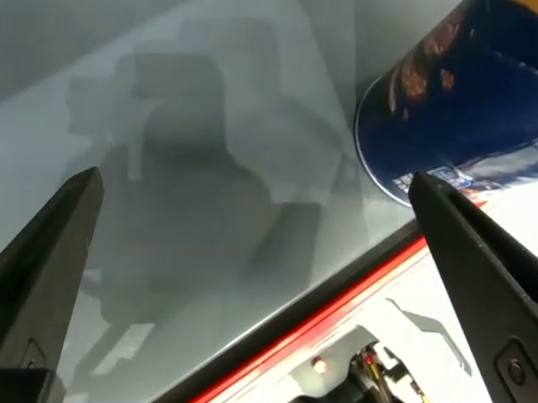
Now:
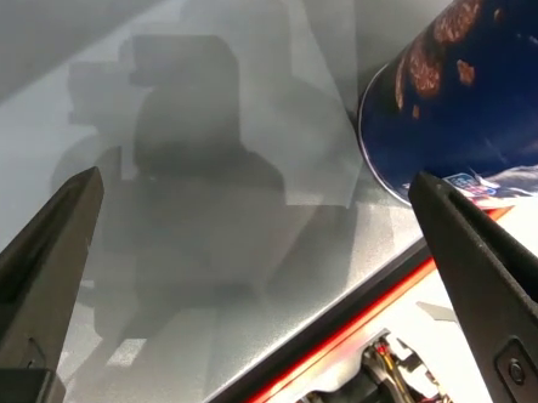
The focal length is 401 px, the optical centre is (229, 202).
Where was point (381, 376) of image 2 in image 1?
[368, 385]
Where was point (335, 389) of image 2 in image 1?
[322, 395]
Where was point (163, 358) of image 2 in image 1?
[167, 345]
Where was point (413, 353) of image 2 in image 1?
[399, 363]
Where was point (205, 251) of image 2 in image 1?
[210, 244]
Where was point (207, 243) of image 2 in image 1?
[211, 236]
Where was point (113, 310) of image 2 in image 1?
[120, 297]
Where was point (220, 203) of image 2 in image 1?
[225, 199]
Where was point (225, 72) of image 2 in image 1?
[232, 76]
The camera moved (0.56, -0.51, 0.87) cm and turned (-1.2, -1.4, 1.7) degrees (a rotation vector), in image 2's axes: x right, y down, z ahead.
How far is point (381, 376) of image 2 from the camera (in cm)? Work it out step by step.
Same point in image 1: (368, 385)
Lens distortion: small
Without the rotation = (368, 385) rotated by (1.2, 1.4, -1.7) degrees = (383, 372)
Parallax in y = 372 - 376 = -4 px, too small to triangulate
Depth by eye ≈ 89.5 cm
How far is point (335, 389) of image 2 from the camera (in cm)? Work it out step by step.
Same point in image 1: (322, 395)
Lens distortion: small
Without the rotation = (322, 395) rotated by (1.2, 1.4, -1.7) degrees = (337, 383)
Parallax in y = 383 - 389 = -6 px, too small to triangulate
Depth by eye ≈ 87.5 cm
